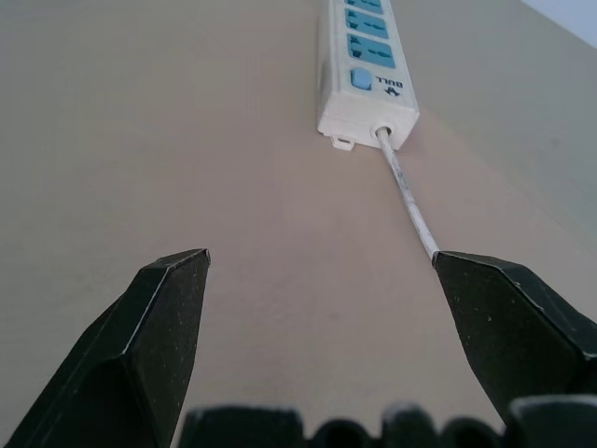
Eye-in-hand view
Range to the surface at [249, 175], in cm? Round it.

22 centimeters

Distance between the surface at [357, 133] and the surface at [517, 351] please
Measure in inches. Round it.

8 inches

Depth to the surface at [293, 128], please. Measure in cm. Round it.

26 centimeters

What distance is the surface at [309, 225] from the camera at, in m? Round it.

0.21 meters

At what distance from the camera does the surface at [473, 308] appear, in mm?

84 millimeters

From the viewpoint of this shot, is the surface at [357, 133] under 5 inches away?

no

